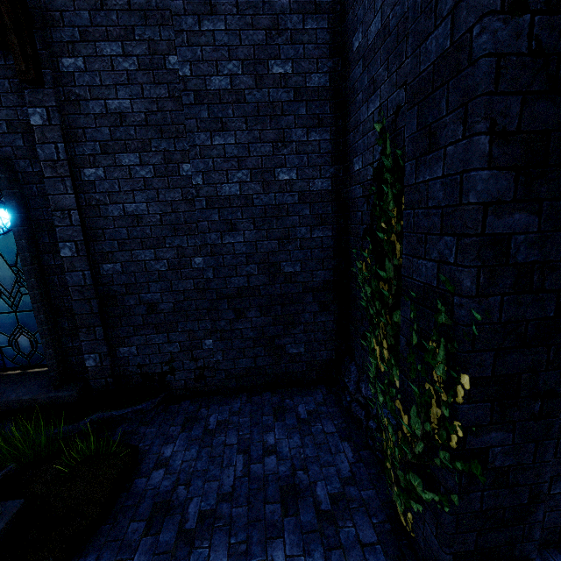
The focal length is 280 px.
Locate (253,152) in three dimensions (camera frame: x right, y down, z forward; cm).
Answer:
(-43, -205, 451)

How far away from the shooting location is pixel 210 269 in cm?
483

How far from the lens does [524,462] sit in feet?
6.67

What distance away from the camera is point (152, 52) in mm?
4113

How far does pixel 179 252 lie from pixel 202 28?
3.32 meters

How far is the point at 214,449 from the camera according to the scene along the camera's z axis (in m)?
4.07

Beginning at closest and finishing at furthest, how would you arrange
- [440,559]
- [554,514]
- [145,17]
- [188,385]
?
[440,559] → [554,514] → [145,17] → [188,385]

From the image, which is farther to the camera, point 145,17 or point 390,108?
point 145,17

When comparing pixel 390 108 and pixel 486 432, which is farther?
pixel 390 108

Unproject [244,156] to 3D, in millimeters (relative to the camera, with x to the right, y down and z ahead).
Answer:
(-585, -1993, 4508)

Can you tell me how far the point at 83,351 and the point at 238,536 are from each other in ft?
12.6

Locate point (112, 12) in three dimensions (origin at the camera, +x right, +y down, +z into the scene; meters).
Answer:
(-2.38, -3.80, 3.98)

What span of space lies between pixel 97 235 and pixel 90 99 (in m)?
2.00

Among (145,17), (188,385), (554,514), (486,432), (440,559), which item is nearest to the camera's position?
(486,432)

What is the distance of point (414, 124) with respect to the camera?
2.11m

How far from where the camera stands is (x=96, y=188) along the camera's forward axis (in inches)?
174

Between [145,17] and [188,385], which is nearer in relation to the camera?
[145,17]

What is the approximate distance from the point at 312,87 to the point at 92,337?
550cm

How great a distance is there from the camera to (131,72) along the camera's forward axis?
4145mm

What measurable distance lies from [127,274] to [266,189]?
273 centimetres

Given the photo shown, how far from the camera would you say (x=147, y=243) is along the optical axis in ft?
15.3

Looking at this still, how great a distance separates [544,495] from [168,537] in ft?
11.3

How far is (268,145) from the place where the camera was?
451 centimetres
